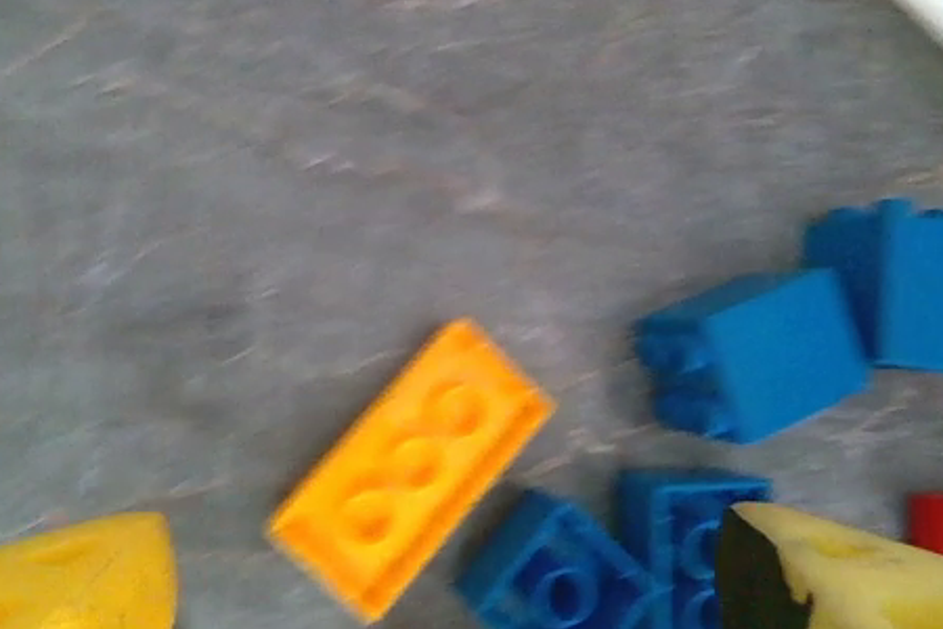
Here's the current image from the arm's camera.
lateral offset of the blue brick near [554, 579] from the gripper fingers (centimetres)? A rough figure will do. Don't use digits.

Right: three centimetres

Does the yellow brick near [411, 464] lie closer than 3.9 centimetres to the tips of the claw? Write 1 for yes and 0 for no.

0

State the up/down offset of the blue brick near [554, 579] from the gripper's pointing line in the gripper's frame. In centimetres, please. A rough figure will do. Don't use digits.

Down: eight centimetres

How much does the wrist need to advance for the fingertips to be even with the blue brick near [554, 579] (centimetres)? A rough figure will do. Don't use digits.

Seven centimetres

